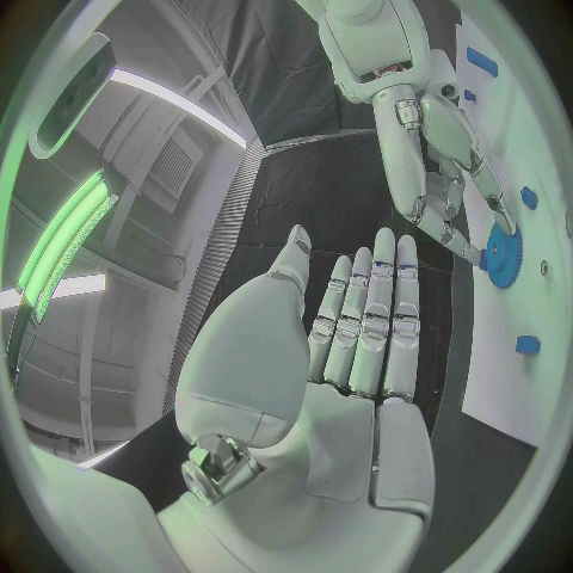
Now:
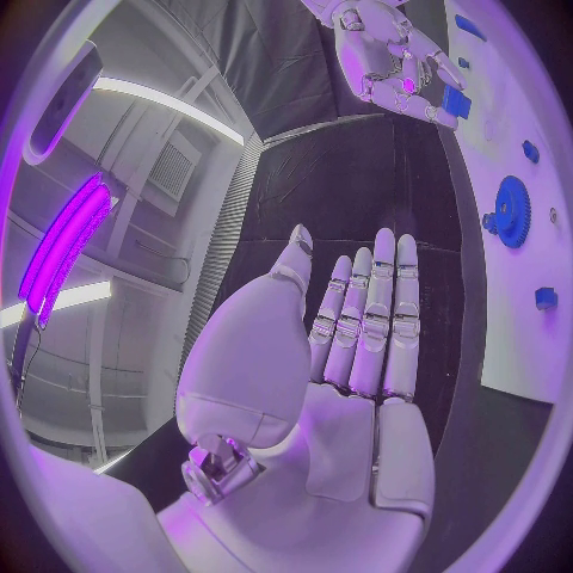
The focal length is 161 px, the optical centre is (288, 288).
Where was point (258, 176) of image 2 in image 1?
[258, 181]
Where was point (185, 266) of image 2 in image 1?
[181, 265]
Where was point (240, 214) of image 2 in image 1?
[239, 217]
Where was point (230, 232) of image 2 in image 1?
[228, 234]
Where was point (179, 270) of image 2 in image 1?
[175, 268]
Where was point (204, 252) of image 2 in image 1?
[201, 252]
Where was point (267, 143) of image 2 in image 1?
[269, 150]
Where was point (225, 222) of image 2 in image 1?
[223, 224]
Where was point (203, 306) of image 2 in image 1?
[197, 307]
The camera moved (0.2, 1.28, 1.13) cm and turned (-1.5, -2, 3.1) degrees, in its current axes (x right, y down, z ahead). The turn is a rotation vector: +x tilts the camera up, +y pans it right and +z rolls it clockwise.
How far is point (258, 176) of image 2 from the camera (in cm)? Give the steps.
In image 1: (258, 181)
Lens distortion: too large to triangulate
Estimated depth ≈ 126.1 cm
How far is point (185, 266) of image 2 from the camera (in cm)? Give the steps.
In image 1: (181, 265)
Lens distortion: too large to triangulate
Estimated depth ≈ 172.1 cm
